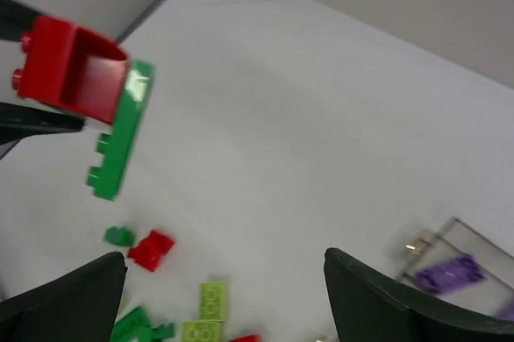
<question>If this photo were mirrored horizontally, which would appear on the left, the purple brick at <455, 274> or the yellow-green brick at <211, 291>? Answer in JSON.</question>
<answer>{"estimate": "the purple brick"}</answer>
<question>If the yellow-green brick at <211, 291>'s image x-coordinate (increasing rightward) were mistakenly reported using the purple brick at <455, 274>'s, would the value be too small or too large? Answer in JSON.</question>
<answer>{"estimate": "too large"}</answer>
